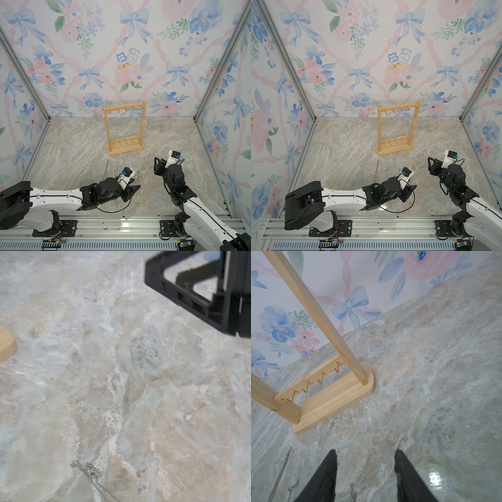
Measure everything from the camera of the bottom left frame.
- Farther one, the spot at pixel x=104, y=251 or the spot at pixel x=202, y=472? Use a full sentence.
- Between the spot at pixel x=104, y=251 and the spot at pixel x=202, y=472, the greater distance from the camera belongs to the spot at pixel x=104, y=251.
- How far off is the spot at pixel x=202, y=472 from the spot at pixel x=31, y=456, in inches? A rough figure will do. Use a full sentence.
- distance from the spot at pixel x=31, y=456 to the spot at pixel x=202, y=472 is roughly 6in
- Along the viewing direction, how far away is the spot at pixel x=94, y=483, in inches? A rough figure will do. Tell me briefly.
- The spot at pixel x=94, y=483 is at a depth of 10in.
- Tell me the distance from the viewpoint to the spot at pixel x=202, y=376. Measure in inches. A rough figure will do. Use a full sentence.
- In this image, the depth of the spot at pixel x=202, y=376 is roughly 13in.
